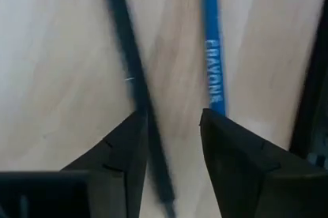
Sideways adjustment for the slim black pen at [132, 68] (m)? 0.018 left
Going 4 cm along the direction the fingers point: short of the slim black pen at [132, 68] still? nope
